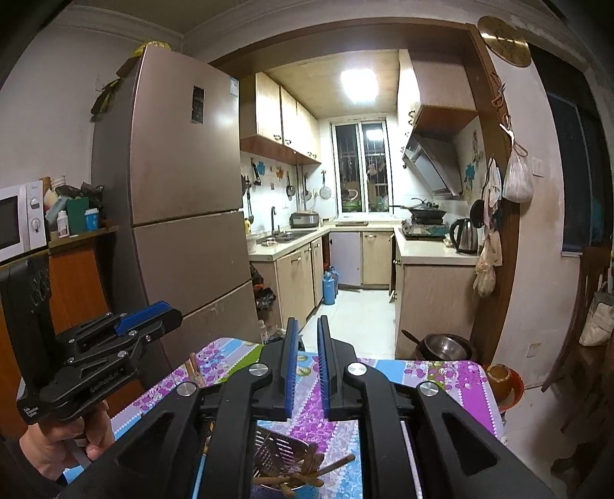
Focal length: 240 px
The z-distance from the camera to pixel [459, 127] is 1.2 m.
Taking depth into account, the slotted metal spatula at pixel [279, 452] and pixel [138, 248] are 0.7 m apart.
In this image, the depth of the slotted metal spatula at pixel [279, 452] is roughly 0.2 m.
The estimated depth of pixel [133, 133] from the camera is 0.5 m.
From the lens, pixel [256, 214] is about 2.3 m away.
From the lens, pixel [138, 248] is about 0.6 m away.
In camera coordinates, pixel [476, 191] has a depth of 1.2 m.
